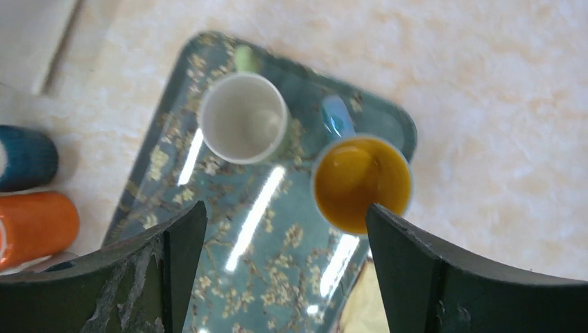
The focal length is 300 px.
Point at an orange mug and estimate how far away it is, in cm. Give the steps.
Position in the image: (39, 218)
Edges: (34, 192), (40, 257)
Span in pixels = sqrt((40 - 34)^2 + (257 - 192)^2) = 65 px
Physical span ≈ 8.1 cm
Depth = focal length * physical span / span in pixels = 300 * 8.1 / 65 = 37.4 cm
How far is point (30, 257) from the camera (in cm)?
36.0
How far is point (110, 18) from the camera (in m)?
0.398
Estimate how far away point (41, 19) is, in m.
0.375
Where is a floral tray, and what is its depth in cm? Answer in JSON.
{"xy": [280, 266], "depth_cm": 37.3}
